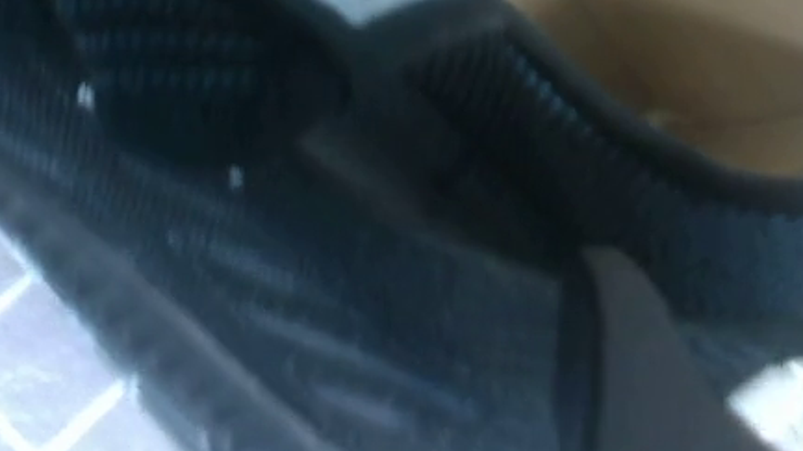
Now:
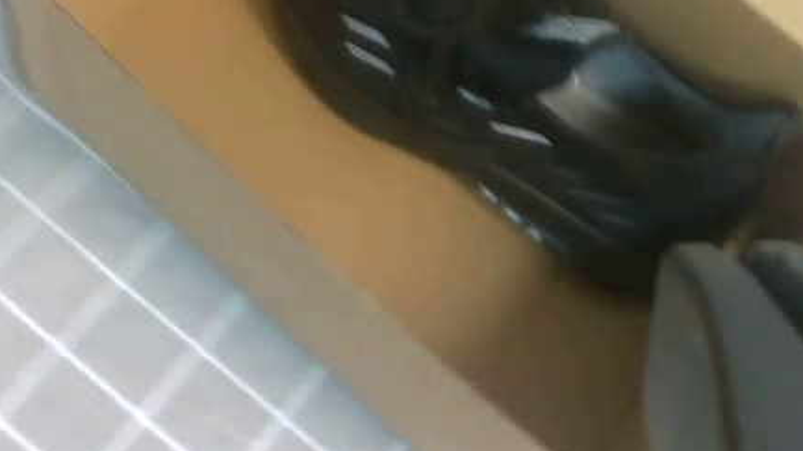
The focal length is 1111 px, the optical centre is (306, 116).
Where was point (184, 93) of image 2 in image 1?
out of view
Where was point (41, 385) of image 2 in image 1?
out of view
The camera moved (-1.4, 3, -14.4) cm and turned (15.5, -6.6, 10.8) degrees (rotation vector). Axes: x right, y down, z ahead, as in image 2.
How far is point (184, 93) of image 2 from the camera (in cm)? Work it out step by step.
Same point in image 1: out of view, so can't triangulate
Estimated depth ~ 54.5 cm
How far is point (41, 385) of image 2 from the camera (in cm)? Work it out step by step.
Same point in image 1: out of view, so can't triangulate
Estimated depth ~ 49.1 cm
